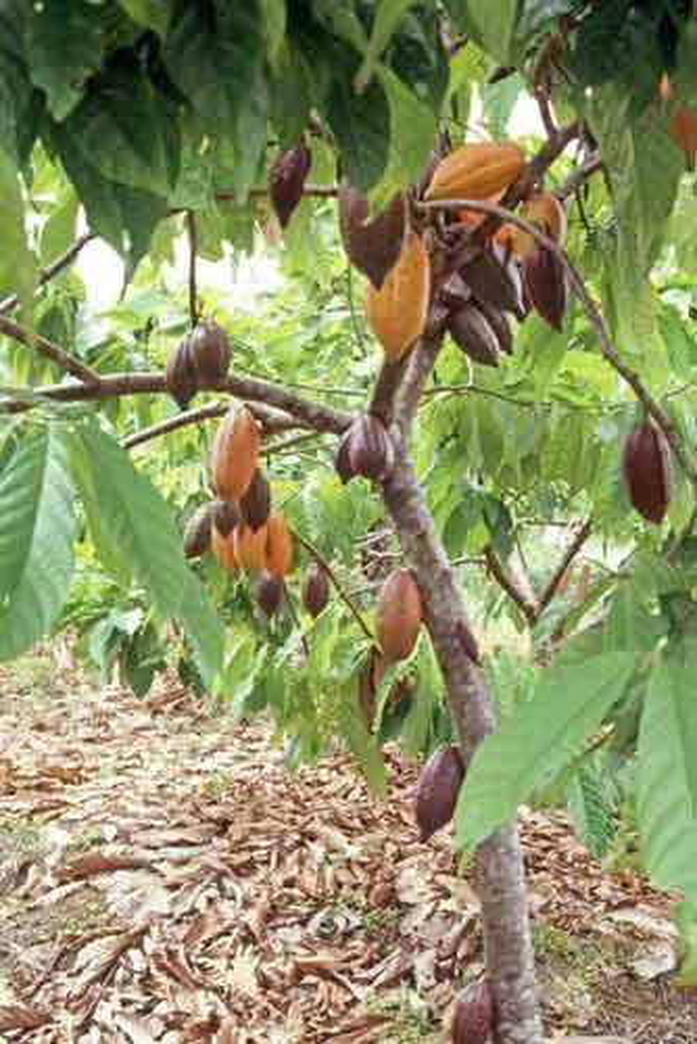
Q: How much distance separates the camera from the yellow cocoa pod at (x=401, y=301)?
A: approx. 2.10 m
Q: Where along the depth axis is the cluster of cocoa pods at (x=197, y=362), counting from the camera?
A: approx. 2.33 m
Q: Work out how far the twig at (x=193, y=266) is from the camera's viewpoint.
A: approx. 2.30 m
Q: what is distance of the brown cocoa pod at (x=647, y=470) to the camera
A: approx. 2.21 m
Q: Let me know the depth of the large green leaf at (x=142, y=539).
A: approx. 1.56 m
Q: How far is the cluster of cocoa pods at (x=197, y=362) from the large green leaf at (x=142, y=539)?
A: approx. 0.81 m
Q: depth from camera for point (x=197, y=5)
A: approx. 1.51 m
